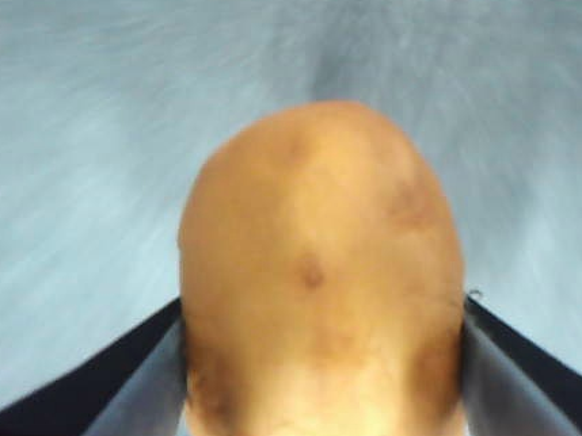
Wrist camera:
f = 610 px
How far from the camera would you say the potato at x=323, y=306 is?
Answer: about 9.7 cm
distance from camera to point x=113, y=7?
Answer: about 18.9 cm
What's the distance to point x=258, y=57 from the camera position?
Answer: about 18.7 cm
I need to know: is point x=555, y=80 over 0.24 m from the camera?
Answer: no
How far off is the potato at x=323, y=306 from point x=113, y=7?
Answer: about 13.5 cm
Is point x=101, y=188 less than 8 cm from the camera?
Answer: no
